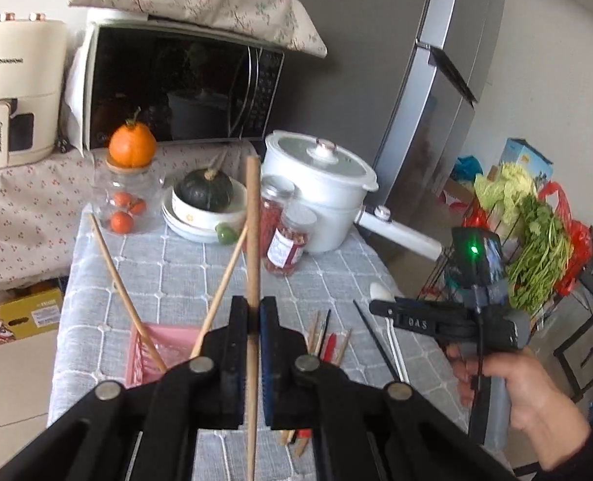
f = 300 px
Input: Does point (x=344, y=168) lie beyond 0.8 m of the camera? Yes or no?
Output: no
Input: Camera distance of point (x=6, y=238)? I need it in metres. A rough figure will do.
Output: 0.38
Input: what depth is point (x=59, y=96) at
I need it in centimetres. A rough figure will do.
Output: 40
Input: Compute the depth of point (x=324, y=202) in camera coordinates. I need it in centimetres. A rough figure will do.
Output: 52
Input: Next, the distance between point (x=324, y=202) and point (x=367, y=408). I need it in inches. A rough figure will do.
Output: 18
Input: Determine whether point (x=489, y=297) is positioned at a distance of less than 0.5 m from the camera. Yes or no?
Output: yes
